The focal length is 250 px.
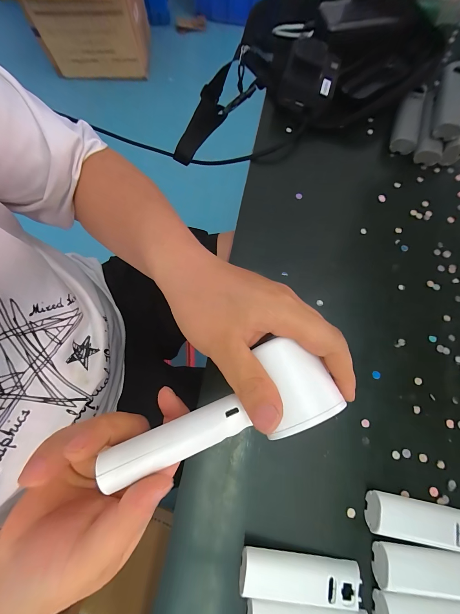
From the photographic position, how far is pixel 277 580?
215 mm

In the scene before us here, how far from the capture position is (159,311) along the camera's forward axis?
46.6 cm

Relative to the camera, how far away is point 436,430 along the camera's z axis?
0.259m

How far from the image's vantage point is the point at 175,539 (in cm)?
22.6

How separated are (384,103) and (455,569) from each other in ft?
1.684

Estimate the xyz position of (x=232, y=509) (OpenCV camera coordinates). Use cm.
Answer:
(0.3, 19.2, 23.7)

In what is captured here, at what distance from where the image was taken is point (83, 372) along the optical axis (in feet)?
0.936

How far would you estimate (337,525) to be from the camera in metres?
0.237

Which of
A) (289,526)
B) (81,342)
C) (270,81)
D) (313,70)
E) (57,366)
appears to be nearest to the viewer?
(289,526)

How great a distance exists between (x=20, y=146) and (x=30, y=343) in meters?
0.174

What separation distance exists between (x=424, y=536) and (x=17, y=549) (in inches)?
12.42

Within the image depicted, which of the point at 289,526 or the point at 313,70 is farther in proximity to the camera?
the point at 313,70

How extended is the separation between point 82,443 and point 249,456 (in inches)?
6.44

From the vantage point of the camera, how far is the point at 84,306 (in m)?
0.305

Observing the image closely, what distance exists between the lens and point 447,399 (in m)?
0.267

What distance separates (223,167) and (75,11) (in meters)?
1.866

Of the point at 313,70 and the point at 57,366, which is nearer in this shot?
the point at 57,366

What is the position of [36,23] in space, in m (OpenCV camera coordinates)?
(-0.944, -1.378, 1.218)

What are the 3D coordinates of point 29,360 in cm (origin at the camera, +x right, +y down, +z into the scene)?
(-19.8, 5.3, 24.6)

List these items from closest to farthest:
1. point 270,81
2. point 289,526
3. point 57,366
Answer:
point 289,526
point 57,366
point 270,81

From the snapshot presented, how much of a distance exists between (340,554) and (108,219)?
384 mm

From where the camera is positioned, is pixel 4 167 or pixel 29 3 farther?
pixel 29 3

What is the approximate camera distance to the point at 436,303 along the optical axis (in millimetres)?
296
